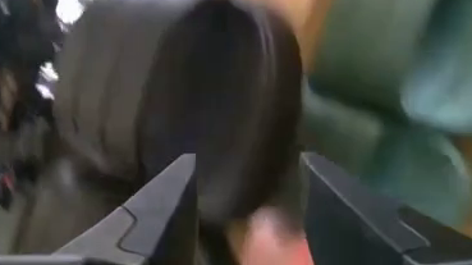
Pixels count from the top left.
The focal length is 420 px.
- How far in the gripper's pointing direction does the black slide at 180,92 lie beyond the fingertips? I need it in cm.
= 9.1
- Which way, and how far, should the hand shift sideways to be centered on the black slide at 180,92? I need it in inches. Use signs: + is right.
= -1.0
